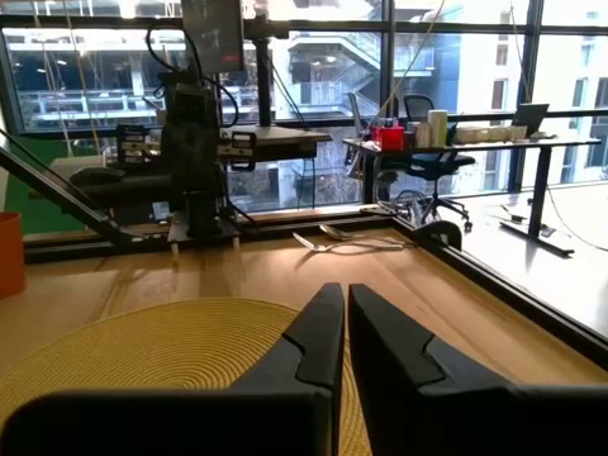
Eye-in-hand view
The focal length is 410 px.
Question: Depth estimate for the spot at pixel (502, 113), please.
Answer: 3.66m.

Question: Based on this photo, what's the distance between the spot at pixel (381, 179) and the spot at pixel (502, 113)?
Answer: 1.47m.

Question: Estimate the distance from the camera to the spot at pixel (0, 104).
Answer: 2.96m.

Question: Find the distance between the spot at pixel (238, 352) and the camera.
Answer: 0.42m.

